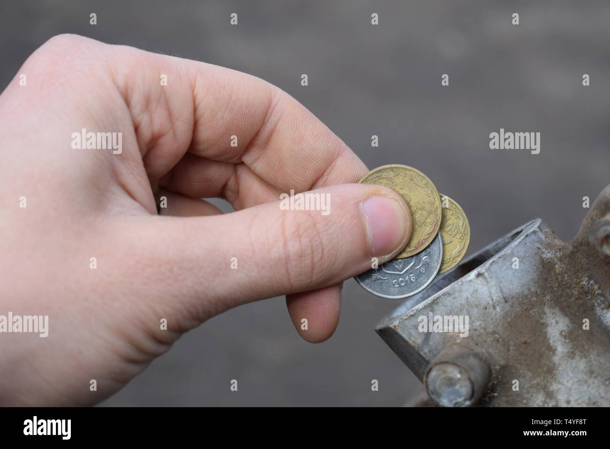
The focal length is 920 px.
What's the biggest dimension of the silver coin at (404, 273) in centimeters? Tell me briefly.
I make the silver coin at (404, 273) about 2.2 cm.
What would the gold coin at (415, 199) measure tip to tip in centimeters? Tell me briefly.
Approximately 2.3 cm.
How far is the stack of coin at (425, 237) located from the metal bolt at (457, 377) in centimeters? Tell me briefly.
Around 4.8 cm, point to point.
How wide is the metal bolt at (457, 377), for grasping purposes in centimeters? Tell me briefly.
Probably around 1.4 cm.
What gripper opening do I need for the stack of coin at (425, 237) in centimeters? Tell me briefly.
roughly 3.2 cm
Looking at this photo, what's the depth of the gold coin at (415, 199) in centimeters? Tell me briefly.
Around 24.1 cm.
Where along the depth axis is the silver coin at (404, 273), counting from the camera in centimeters? Tell me briefly.
About 24.1 cm.
